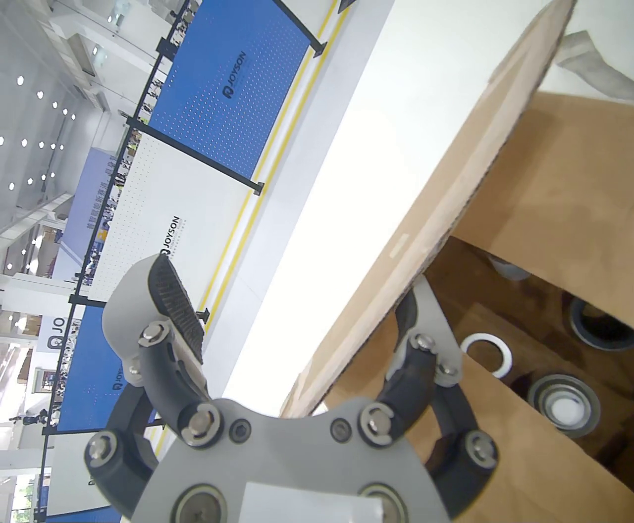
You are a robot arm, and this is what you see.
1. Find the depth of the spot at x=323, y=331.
Roughly 43.4 cm
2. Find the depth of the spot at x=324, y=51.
Roughly 215.7 cm
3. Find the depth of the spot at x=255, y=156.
Roughly 229.8 cm
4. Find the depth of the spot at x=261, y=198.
Roughly 232.2 cm
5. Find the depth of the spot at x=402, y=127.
Roughly 41.5 cm
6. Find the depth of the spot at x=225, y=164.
Roughly 215.8 cm
